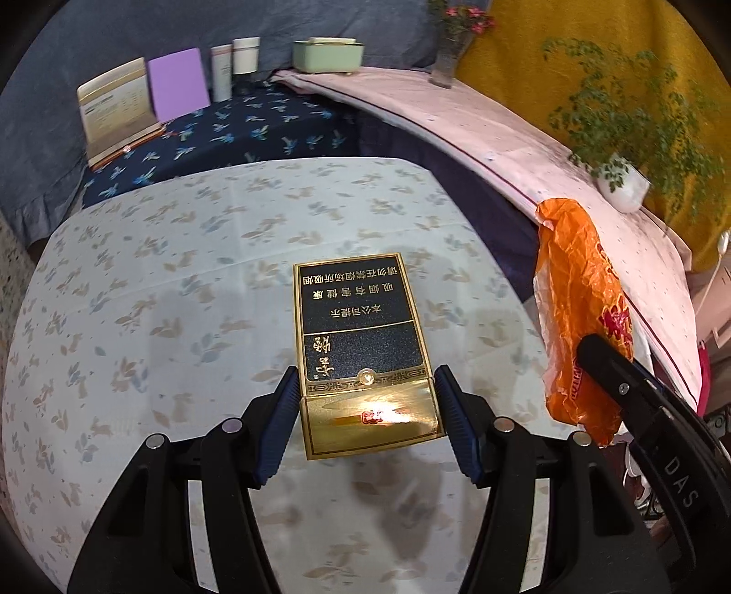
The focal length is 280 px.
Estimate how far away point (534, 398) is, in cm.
21.5
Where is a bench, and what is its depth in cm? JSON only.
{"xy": [136, 297], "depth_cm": 21.1}
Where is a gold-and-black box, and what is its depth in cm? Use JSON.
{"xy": [362, 347], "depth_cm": 11.6}
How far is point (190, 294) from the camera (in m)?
0.225
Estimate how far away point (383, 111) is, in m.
0.503
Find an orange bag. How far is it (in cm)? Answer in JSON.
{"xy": [580, 315], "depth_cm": 11.4}
